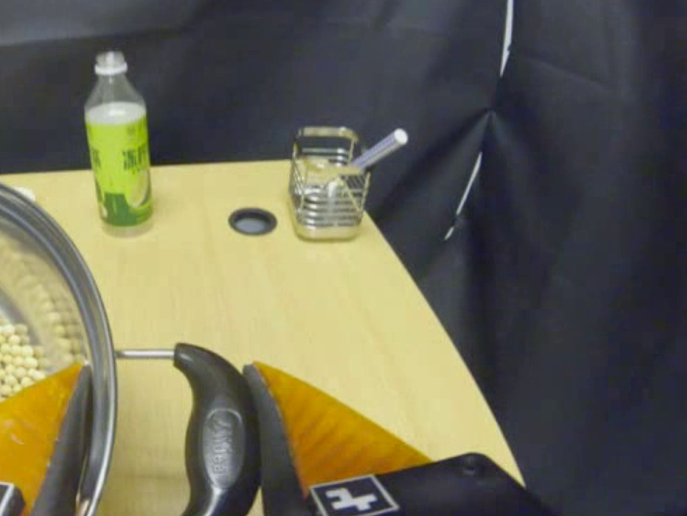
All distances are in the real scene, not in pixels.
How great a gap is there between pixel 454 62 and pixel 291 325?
25.36 inches

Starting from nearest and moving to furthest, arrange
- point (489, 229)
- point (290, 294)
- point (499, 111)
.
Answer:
point (290, 294), point (499, 111), point (489, 229)

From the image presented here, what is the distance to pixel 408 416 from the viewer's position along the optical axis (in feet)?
1.13

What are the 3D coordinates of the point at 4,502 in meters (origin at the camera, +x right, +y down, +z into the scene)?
(-0.053, 0.056, 0.055)

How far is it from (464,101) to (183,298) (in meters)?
0.69

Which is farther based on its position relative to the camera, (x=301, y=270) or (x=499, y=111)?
(x=499, y=111)

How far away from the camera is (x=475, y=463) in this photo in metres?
0.09

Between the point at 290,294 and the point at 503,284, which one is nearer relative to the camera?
the point at 290,294

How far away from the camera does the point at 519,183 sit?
82.3cm

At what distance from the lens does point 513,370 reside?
2.831 ft

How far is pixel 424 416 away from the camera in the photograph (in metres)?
0.35

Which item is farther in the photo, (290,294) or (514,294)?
(514,294)

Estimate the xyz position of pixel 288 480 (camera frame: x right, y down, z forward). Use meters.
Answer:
(-0.007, 0.056, 0.091)

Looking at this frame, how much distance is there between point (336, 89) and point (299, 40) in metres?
0.12

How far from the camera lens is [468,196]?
99.2cm

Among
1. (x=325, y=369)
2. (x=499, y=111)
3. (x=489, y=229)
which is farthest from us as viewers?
(x=489, y=229)

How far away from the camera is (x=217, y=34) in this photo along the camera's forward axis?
59.2cm

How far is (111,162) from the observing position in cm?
39.2

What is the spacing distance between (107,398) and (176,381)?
22.6 centimetres

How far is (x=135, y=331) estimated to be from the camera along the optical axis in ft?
1.17

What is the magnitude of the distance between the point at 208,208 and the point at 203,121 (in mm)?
249

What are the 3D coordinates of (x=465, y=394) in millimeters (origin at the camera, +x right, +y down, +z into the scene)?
(116, 132, 370)

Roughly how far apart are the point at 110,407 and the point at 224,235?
38.9 centimetres
